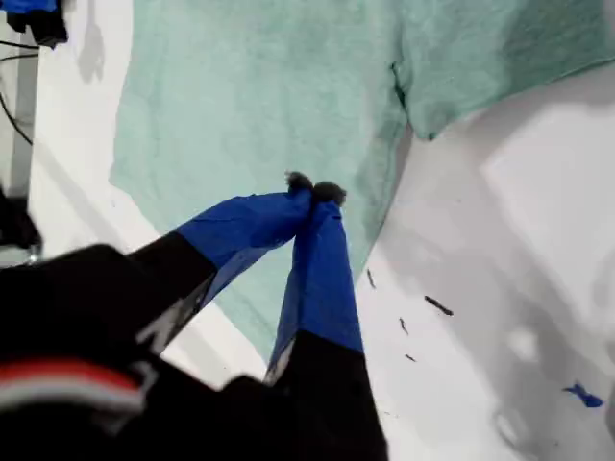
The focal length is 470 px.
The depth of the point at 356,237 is 0.261 metres.
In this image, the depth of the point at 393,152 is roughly 0.235 metres.
